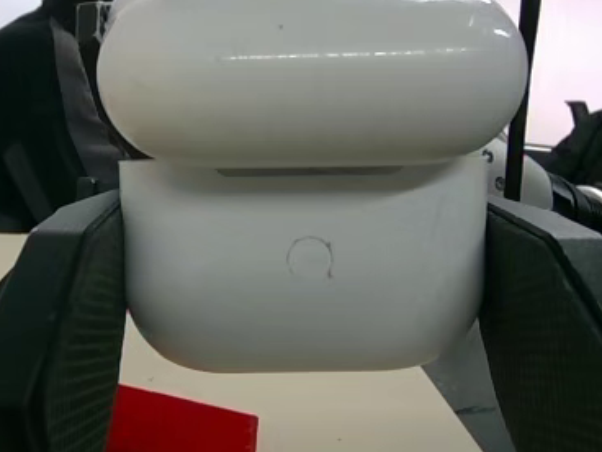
the spot at column 481, row 230 ↔ the spot at column 347, row 251 distance (cm): 2.0
the spot at column 221, row 182 ↔ the spot at column 326, row 334 distance (cm): 2.4
the spot at column 408, row 56 ↔ the spot at column 38, row 307 distance (cm): 4.9
sensor-to-spot at column 38, row 307 distance (cm): 6.6
the spot at column 221, row 182 distance to camera (cm): 8.4
depth at the spot at column 347, row 251 (cm): 8.5
